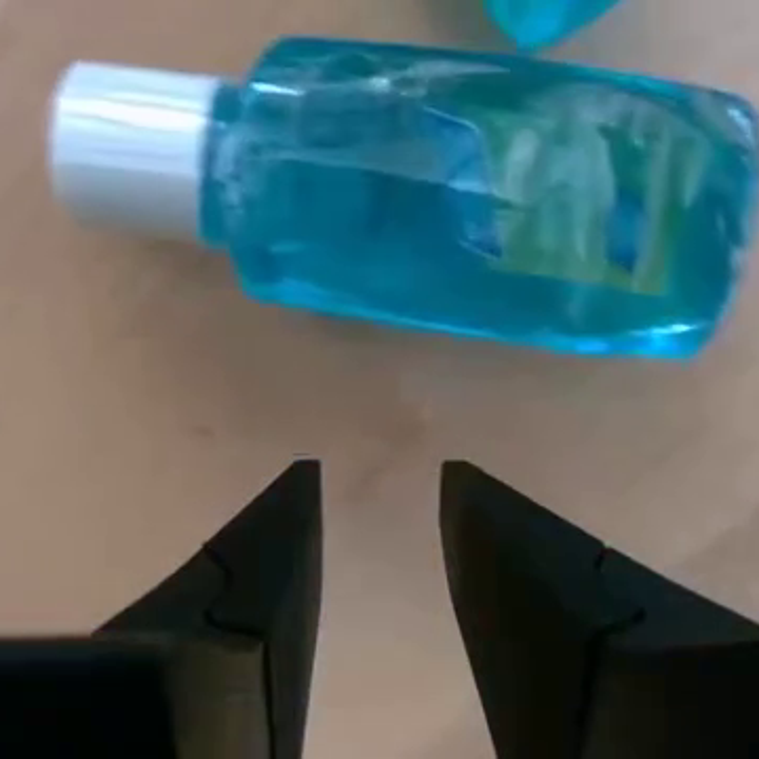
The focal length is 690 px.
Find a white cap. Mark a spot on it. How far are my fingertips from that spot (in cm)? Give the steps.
Where the fingertips would meet: at (390, 489), depth ≈ 10.9 cm
White cap: at (127, 150), depth ≈ 9.3 cm
Ahead = object depth - fingertip depth = 9.3 - 10.9 = -1.6 cm
Right of the fingertips ≈ -3.7 cm
Down from the fingertips ≈ -4.9 cm
Straight-line distance = √(ahead² + right² + down²) = √((-1.6)² + (-3.7)² + (-4.9)²) = 6.3 cm
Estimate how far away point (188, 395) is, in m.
0.11
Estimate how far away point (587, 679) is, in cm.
6.1
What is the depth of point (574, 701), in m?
0.06
